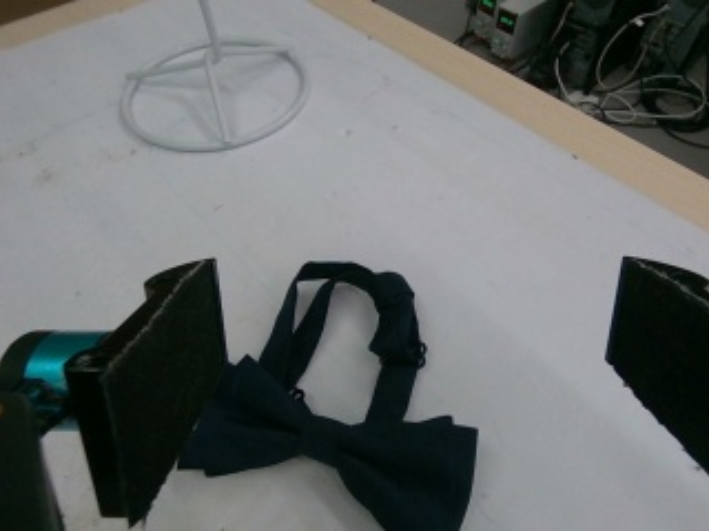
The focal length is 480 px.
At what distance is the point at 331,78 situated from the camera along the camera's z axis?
367 mm

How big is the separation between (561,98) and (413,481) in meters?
1.45

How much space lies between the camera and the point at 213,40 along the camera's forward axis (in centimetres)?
32.7

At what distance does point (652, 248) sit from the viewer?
26.1 cm

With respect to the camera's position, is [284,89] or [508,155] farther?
[284,89]

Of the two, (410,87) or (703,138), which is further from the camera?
(703,138)

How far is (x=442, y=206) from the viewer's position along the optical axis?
0.29 m

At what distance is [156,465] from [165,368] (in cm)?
1.5

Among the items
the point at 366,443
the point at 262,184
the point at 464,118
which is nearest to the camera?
the point at 366,443

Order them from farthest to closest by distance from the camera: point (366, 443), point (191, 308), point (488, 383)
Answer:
point (488, 383) → point (366, 443) → point (191, 308)

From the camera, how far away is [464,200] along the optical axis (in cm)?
28.8

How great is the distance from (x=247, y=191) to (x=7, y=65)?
0.26 meters

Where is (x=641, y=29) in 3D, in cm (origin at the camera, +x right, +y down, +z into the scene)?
(81.6, -67.2, 134.0)

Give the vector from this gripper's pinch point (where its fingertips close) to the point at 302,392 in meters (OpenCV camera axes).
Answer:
(-0.035, 0.051, 0.104)

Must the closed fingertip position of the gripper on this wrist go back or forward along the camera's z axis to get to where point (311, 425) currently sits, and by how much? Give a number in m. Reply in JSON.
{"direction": "forward", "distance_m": 0.081}

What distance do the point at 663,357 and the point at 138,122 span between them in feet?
1.16

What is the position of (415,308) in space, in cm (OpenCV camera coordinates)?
(3.1, 2.2, 24.3)

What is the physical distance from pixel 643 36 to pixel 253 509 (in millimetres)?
1640

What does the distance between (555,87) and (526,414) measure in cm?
145.3

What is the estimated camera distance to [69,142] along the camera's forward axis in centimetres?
33.3

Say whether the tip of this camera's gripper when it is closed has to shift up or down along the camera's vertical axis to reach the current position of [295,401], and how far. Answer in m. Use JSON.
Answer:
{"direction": "down", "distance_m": 0.050}

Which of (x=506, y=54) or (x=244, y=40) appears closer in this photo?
(x=244, y=40)

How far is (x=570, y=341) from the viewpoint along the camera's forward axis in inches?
9.07

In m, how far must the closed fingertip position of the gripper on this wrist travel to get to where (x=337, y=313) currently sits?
0.14

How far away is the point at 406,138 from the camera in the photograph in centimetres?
32.4

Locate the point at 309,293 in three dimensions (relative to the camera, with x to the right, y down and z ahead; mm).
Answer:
(-24, 15, 253)

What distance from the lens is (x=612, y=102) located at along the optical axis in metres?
1.37
